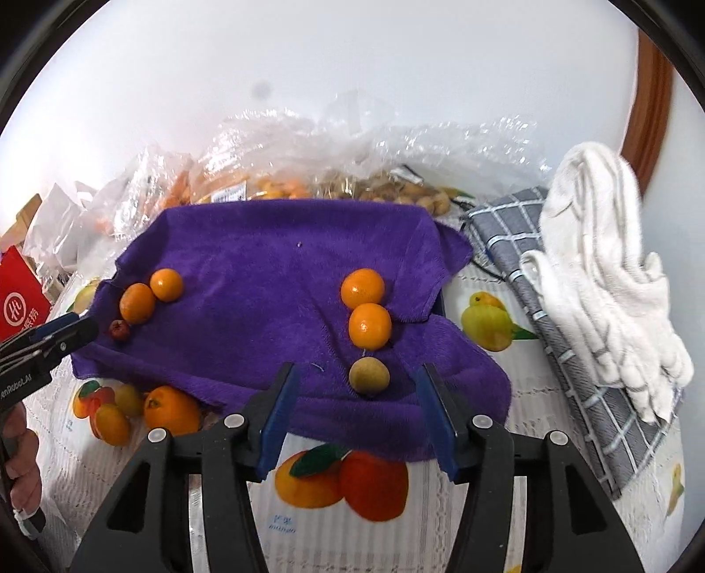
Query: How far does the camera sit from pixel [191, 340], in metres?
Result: 0.20 metres
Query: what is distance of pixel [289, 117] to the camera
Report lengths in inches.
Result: 11 inches
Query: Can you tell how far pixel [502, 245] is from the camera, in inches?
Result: 9 inches
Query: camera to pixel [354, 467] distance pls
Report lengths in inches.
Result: 6 inches
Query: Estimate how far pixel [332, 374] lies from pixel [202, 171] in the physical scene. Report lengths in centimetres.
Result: 32 centimetres
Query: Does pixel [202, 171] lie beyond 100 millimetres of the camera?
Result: yes
